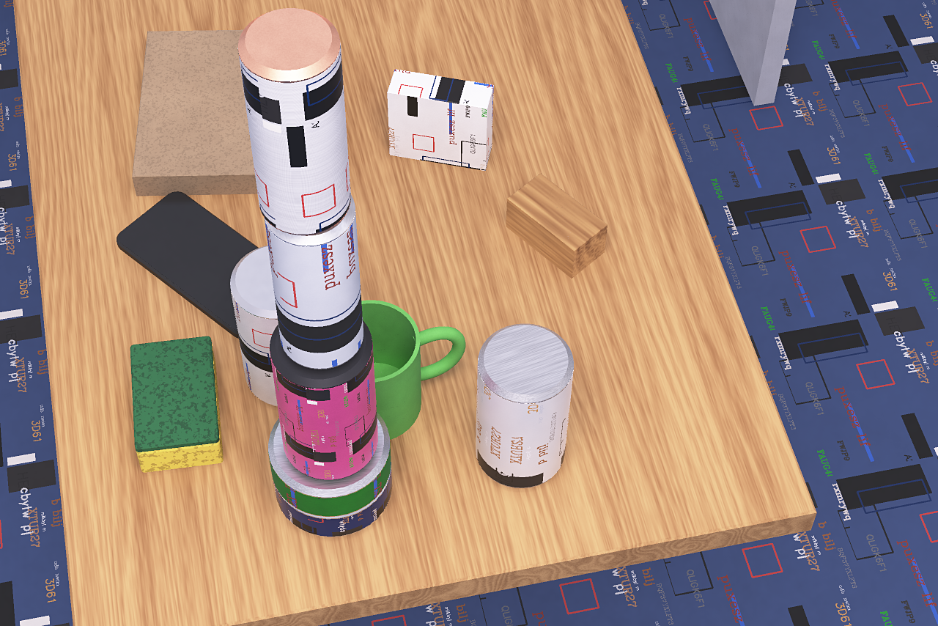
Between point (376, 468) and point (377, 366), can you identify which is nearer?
point (376, 468)

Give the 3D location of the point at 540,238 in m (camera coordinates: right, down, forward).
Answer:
(0.057, -0.059, 1.395)

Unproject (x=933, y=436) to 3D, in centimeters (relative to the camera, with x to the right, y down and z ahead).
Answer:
(62.7, 16.7, 237.4)

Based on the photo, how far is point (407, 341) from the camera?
129.7 centimetres

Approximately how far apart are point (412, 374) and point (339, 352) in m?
0.170

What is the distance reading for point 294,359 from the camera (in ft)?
3.630

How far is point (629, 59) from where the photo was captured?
153.8 cm

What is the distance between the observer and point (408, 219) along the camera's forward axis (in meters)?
1.430

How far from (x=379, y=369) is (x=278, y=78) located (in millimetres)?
472

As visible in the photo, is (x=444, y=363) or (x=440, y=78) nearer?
(x=444, y=363)

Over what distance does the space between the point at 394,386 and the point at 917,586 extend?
120.7 cm

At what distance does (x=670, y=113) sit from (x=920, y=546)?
799mm

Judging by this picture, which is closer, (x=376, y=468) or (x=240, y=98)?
(x=376, y=468)

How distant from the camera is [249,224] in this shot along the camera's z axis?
1.425 m

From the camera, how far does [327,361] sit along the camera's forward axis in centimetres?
110.0

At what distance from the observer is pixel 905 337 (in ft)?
8.102

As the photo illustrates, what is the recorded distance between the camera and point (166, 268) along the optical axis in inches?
54.62
